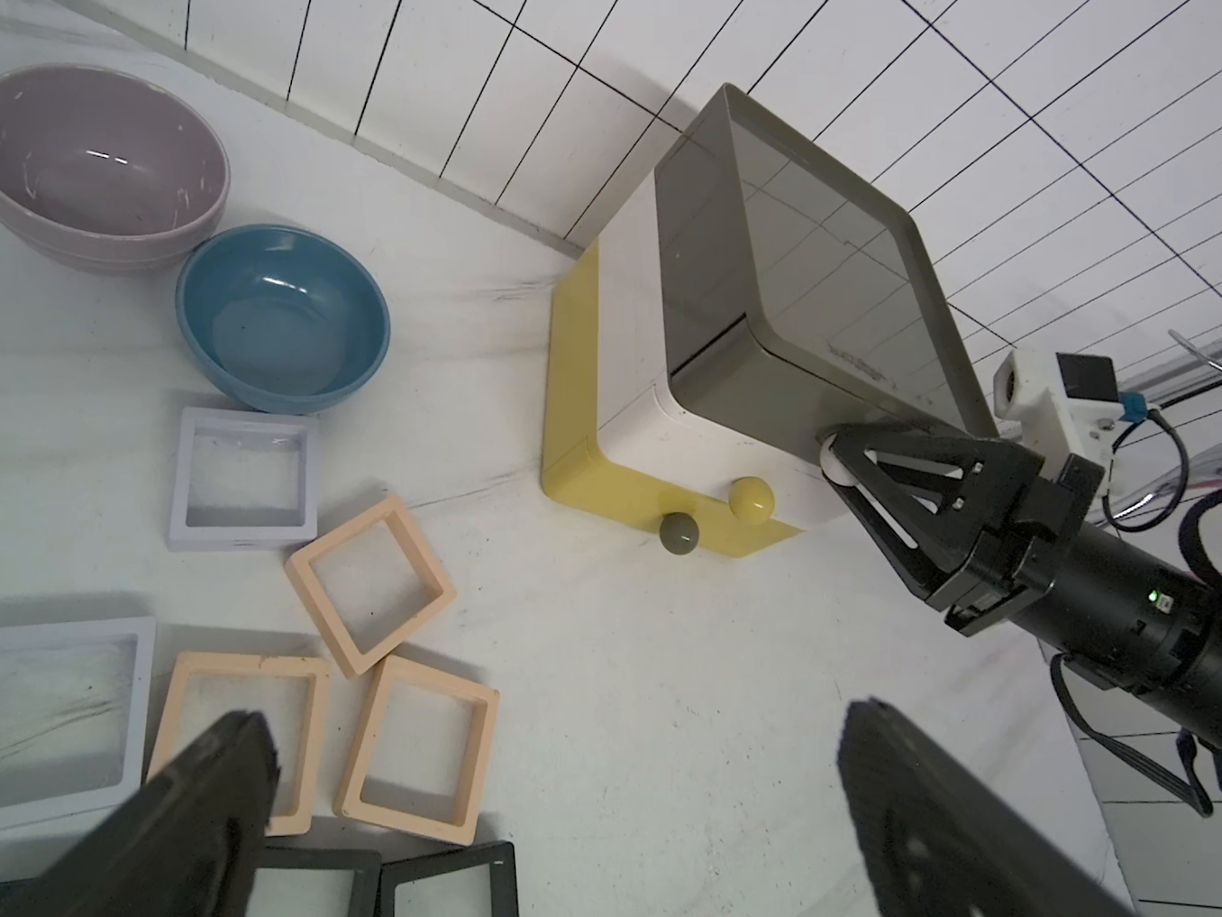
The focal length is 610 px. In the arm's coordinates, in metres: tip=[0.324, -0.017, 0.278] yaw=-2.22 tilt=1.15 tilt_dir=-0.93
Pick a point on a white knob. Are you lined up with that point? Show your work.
White knob: at (841, 475)
Spot straight below the gripper: (241, 796)
Offset right in the picture ≈ 0.239 m
Offset up in the picture ≈ 0.135 m
Picture right, in the arm's axes = (cos(yaw), sin(yaw)) = (cos(-2.22), sin(-2.22)) = (-0.605, -0.797)
Picture up, in the arm's axes = (-sin(yaw), cos(yaw)) = (0.797, -0.605)
Move = offset right × picture right + offset up × picture up = 0.239 × (-0.605, -0.797) + 0.135 × (0.797, -0.605) = (-0.037, -0.272) m
New position = tip + move = (0.324, -0.017) + (-0.037, -0.272) = (0.287, -0.289) m
Distance to move = √((-0.037)² + (-0.272)²) = 0.275 m
Lined up (within 0.02 m)? 0.275 ≥ 0.02, so no
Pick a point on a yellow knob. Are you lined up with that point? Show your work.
Yellow knob: at (752, 500)
Spot straight below the gripper: (241, 796)
Offset right in the picture ≈ 0.245 m
Offset up in the picture ≈ 0.148 m
Picture right, in the arm's axes = (cos(yaw), sin(yaw)) = (cos(-2.22), sin(-2.22)) = (-0.605, -0.797)
Picture up, in the arm's axes = (-sin(yaw), cos(yaw)) = (0.797, -0.605)
Move = offset right × picture right + offset up × picture up = 0.245 × (-0.605, -0.797) + 0.148 × (0.797, -0.605) = (-0.030, -0.285) m
New position = tip + move = (0.324, -0.017) + (-0.030, -0.285) = (0.294, -0.302) m
Distance to move = √((-0.030)² + (-0.285)²) = 0.287 m
Lined up (within 0.02 m)? 0.287 ≥ 0.02, so no
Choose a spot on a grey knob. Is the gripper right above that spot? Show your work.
Grey knob: at (679, 535)
Spot straight below the gripper: (241, 796)
Offset right in the picture ≈ 0.248 m
Offset up in the picture ≈ 0.151 m
Picture right, in the arm's axes = (cos(yaw), sin(yaw)) = (cos(-2.22), sin(-2.22)) = (-0.605, -0.797)
Picture up, in the arm's axes = (-sin(yaw), cos(yaw)) = (0.797, -0.605)
Move = offset right × picture right + offset up × picture up = 0.248 × (-0.605, -0.797) + 0.151 × (0.797, -0.605) = (-0.030, -0.289) m
New position = tip + move = (0.324, -0.017) + (-0.030, -0.289) = (0.294, -0.306) m
Distance to move = √((-0.030)² + (-0.289)²) = 0.291 m
Lined up (within 0.02 m)? 0.291 ≥ 0.02, so no
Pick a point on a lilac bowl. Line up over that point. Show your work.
Lilac bowl: at (86, 242)
Spot straight below the gripper: (241, 796)
Offset right in the picture ≈ -0.138 m
Offset up in the picture ≈ 0.215 m
Picture right, in the arm's axes = (cos(yaw), sin(yaw)) = (cos(-2.22), sin(-2.22)) = (-0.605, -0.797)
Picture up, in the arm's axes = (-sin(yaw), cos(yaw)) = (0.797, -0.605)
Move = offset right × picture right + offset up × picture up = -0.138 × (-0.605, -0.797) + 0.215 × (0.797, -0.605) = (0.255, -0.020) m
New position = tip + move = (0.324, -0.017) + (0.255, -0.020) = (0.579, -0.037) m
Distance to move = √(0.255² + (-0.020)²) = 0.256 m
Already lined up (within 0.02 m)? 0.256 ≥ 0.02, so no
